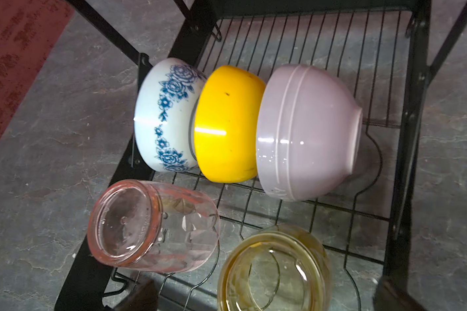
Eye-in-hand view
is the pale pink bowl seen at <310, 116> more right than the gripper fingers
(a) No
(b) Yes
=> (b)
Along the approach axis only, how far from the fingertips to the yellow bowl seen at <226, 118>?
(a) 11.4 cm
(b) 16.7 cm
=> (a)
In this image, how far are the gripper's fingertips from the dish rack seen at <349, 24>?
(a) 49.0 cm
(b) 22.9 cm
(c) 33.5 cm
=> (c)
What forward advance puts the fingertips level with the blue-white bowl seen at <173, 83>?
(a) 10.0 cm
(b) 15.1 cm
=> (b)
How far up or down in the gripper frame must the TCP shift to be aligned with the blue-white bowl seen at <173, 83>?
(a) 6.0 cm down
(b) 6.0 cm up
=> (b)
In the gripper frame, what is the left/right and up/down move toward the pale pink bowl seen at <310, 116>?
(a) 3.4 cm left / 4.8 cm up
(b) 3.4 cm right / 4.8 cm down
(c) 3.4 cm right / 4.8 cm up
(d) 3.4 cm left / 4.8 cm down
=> (c)
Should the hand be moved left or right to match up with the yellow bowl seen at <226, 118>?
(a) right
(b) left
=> (b)
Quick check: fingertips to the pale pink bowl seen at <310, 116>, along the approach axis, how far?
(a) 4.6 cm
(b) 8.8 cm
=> (b)
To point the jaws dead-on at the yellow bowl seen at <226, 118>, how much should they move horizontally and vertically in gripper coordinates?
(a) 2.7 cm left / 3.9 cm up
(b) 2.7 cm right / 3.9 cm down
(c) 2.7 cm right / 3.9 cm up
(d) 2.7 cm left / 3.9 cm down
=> (a)
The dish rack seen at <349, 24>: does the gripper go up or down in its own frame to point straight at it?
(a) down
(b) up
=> (b)
